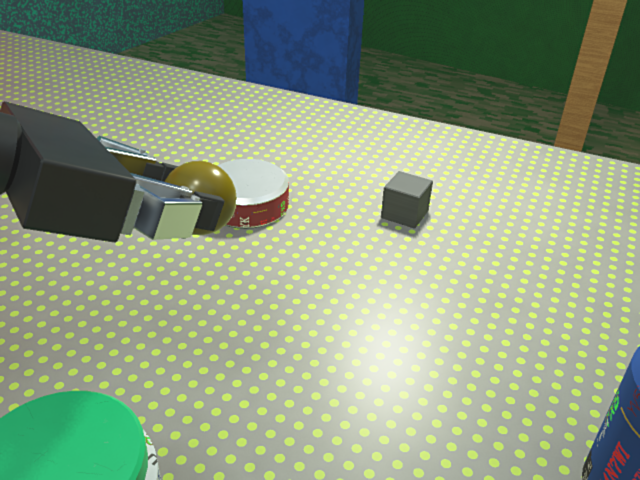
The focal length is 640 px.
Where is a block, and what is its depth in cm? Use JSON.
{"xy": [406, 199], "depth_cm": 61.5}
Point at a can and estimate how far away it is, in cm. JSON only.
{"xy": [257, 192], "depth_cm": 61.0}
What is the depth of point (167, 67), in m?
0.952
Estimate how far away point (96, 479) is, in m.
0.279
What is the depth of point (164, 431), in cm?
42.8
